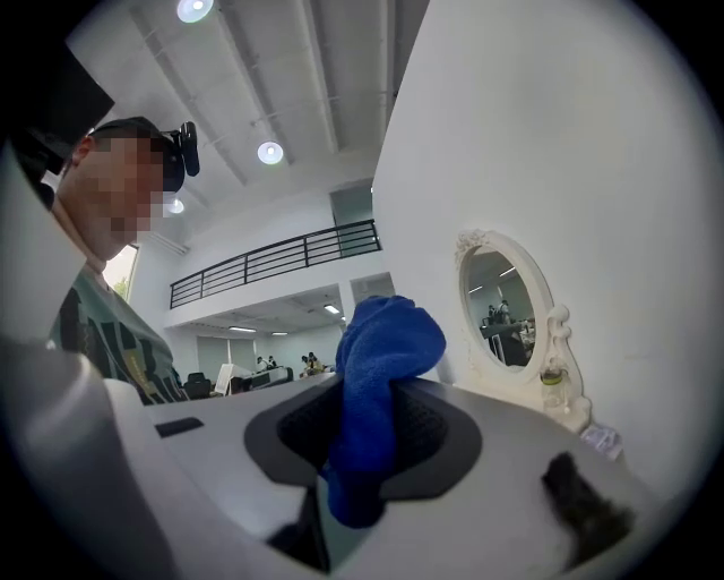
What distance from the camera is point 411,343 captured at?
0.098 m

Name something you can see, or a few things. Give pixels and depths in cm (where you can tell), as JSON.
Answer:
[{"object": "cloth", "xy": [378, 367], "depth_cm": 9.0}, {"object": "mirror", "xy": [502, 309]}]

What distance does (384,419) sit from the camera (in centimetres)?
8.2

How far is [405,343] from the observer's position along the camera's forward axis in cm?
9.8

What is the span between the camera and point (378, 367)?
0.294 ft

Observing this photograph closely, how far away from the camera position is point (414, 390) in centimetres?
7.8

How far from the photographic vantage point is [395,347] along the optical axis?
9.7 centimetres

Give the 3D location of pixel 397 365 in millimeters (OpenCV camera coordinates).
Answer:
(19, 43, 91)

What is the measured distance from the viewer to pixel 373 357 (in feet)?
0.310

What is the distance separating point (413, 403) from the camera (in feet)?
0.237
